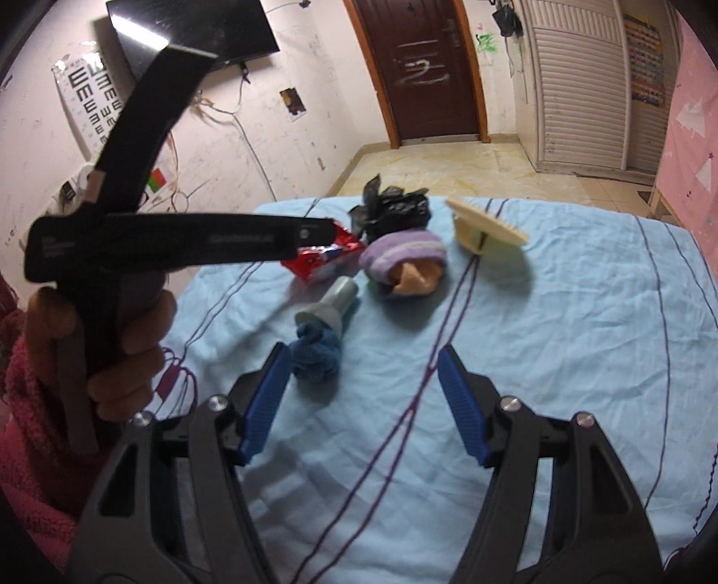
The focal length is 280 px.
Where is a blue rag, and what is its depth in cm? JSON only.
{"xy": [315, 349], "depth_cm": 15.4}
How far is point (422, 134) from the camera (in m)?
2.21
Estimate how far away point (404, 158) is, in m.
2.13
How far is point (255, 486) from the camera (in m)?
0.12
